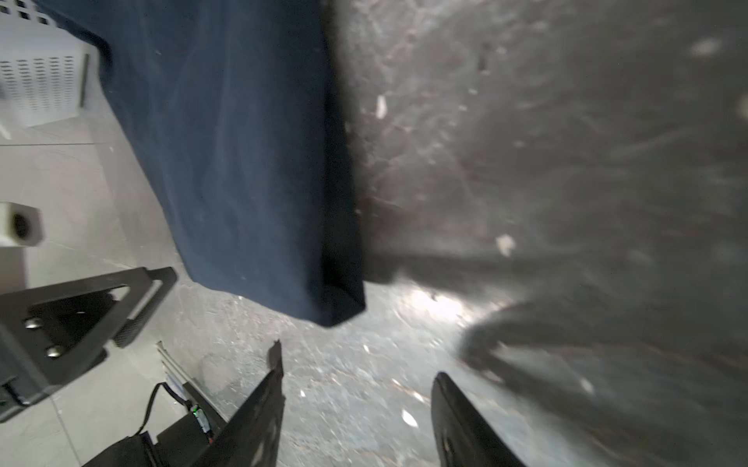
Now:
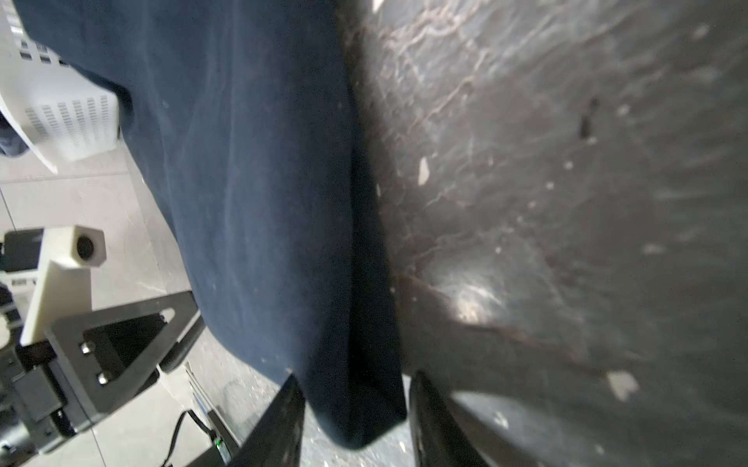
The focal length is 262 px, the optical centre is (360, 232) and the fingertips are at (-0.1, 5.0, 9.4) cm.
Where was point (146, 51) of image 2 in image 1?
[140, 2]
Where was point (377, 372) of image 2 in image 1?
[344, 275]
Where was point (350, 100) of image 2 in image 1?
[325, 48]
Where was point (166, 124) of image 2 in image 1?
[156, 72]
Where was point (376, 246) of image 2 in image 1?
[345, 171]
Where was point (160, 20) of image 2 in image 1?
out of view
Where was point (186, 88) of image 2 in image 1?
[177, 37]
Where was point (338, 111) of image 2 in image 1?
[315, 54]
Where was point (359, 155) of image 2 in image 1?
[331, 95]
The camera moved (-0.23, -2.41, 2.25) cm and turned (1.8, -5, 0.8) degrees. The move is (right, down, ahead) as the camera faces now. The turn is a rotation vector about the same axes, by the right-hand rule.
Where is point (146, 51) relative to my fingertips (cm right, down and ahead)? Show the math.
Match in image 1: (140, 2)
Lens distortion: small
Without the rotation = (140, 2) rotated by (-1.8, 5, -0.8) degrees = (178, 33)
Parallax in x = 178 - 146 = 32 px
Pixels from centre = 178 - 360 = -182 px
Depth = (focal length * move right - pixels from centre * move ahead) / parallax = (262 * (-0.23) - (-182) * 2.25) / 32 = (-60.26 - (-409.5)) / 32 = 349.24 / 32 = 10.9 cm
Right of the camera: about -8.9 cm
Down from the camera: about -7.1 cm
From the fingertips = (right, down, depth) - fingertips = (-8.9, -7.1, 10.9) - (-0.1, 5.0, 9.4) = (-8.8, -12.1, 1.5) cm
Between the fingers? no
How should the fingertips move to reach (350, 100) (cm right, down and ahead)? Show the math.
Match in image 1: (325, 48)
Lens distortion: small, but non-square pixels can throw off triangulation
Depth by eye: about 8.3 cm
Right of the camera: about -0.3 cm
Down from the camera: about -4.0 cm
From the fingertips = (right, down, depth) - fingertips = (-0.3, -4.0, 8.3) - (-0.1, 5.0, 9.4) = (-0.2, -9.0, -1.1) cm
Between the fingers? no
